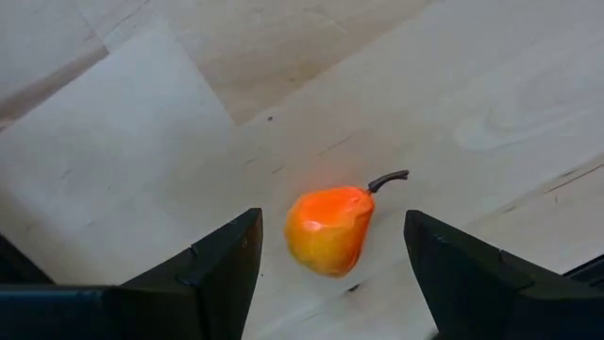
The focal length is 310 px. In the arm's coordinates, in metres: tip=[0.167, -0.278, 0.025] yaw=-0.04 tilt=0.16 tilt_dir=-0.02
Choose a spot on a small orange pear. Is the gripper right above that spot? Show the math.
Small orange pear: at (329, 229)
Where the gripper would land: (332, 225)
Offset right in the image ≈ -0.002 m
Offset up in the image ≈ 0.003 m
Image right, in the arm's axes = (cos(yaw), sin(yaw)) = (cos(-0.04), sin(-0.04)) = (0.999, -0.040)
Image up, in the arm's axes = (-sin(yaw), cos(yaw)) = (0.040, 0.999)
Move = offset right × image right + offset up × image up = -0.002 × (0.999, -0.040) + 0.003 × (0.040, 0.999) = (-0.002, 0.003) m
Goal = tip + move = (0.167, -0.278) + (-0.002, 0.003) = (0.165, -0.275) m
Distance to move = √((-0.002)² + 0.003²) = 0.004 m
Lined up (within 0.02 m)? 0.004 < 0.02, so yes
